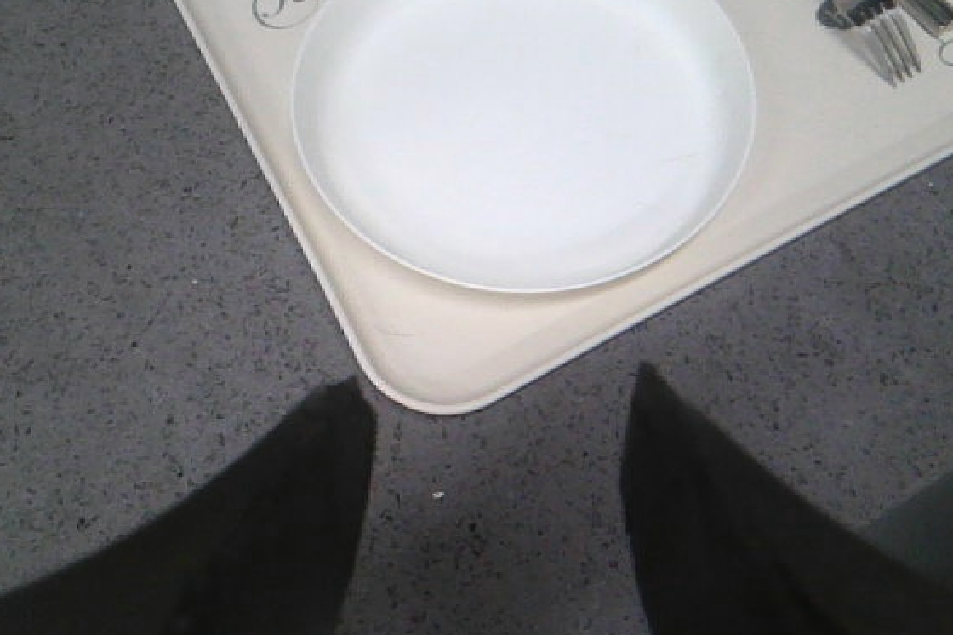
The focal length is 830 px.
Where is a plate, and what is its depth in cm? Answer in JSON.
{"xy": [525, 94], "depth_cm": 35.4}
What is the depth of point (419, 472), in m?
0.285
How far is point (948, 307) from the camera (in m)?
0.314
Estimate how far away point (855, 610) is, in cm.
6.8
